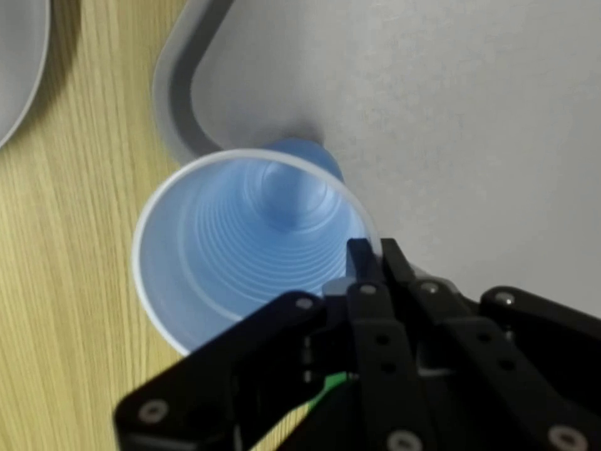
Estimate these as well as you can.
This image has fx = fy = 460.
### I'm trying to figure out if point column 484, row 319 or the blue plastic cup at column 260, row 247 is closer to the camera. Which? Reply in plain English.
That would be point column 484, row 319.

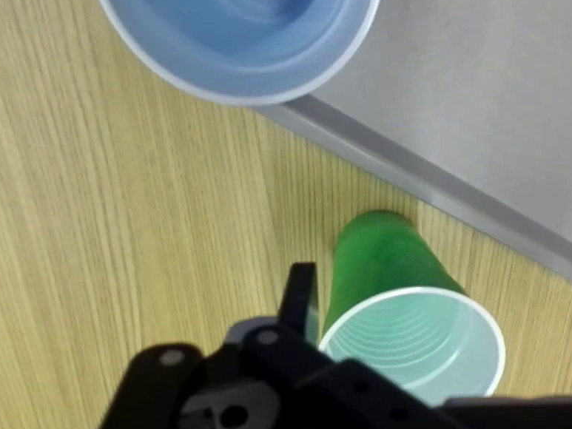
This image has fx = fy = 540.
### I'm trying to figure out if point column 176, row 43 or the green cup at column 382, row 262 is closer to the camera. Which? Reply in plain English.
That would be point column 176, row 43.

